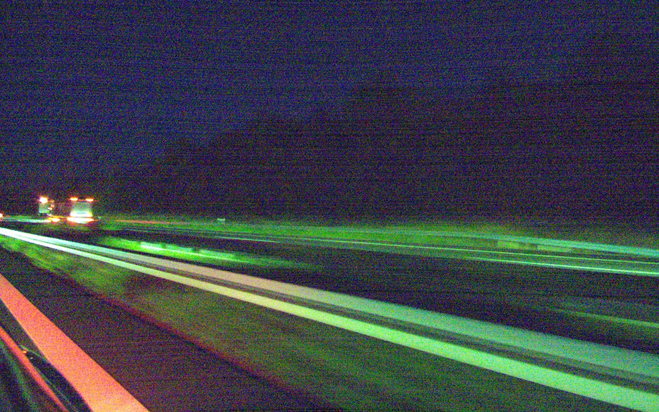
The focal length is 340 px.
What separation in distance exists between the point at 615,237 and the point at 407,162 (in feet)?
46.5

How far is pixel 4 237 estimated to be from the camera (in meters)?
18.8

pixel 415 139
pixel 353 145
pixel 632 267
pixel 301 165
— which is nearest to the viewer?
pixel 632 267

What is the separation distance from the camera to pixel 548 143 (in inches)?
893

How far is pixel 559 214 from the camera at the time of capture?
71.4ft

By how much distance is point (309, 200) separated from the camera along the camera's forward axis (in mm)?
36385

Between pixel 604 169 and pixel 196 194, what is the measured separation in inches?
1843

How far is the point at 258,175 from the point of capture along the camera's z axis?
4101 centimetres

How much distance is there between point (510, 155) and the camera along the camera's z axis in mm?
23799

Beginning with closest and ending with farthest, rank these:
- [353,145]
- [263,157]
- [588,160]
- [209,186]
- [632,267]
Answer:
[632,267]
[588,160]
[353,145]
[263,157]
[209,186]

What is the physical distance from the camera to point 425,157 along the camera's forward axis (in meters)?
27.1

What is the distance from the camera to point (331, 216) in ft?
111

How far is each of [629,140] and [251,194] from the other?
35829 millimetres

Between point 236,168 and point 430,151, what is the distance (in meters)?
25.6

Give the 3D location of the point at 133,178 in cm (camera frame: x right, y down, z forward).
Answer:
(-4255, -578, 7632)

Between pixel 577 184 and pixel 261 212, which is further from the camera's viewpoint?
pixel 261 212

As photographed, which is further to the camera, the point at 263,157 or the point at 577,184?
the point at 263,157

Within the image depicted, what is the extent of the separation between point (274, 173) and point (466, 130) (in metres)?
22.5

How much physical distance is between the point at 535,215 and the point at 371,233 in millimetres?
11076

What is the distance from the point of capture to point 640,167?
20.1 m

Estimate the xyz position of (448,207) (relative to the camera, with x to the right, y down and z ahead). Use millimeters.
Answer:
(9515, 216, 26283)

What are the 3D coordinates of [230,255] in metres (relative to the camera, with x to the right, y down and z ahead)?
(-3.43, 1.81, 12.53)
